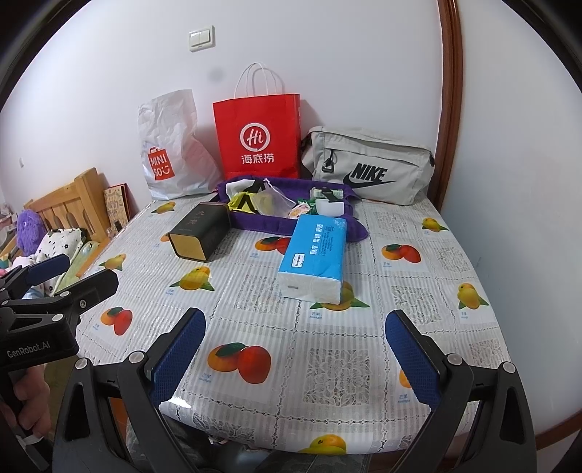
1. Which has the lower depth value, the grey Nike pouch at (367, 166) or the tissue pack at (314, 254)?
Looks like the tissue pack.
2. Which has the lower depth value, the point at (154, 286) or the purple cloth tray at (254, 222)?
Looks like the point at (154, 286).
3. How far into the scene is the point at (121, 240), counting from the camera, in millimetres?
About 471 mm from the camera.
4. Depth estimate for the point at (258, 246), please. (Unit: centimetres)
Close to 44 cm.
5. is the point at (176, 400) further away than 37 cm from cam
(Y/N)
N
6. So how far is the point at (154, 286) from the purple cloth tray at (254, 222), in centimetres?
Just about 24 cm.
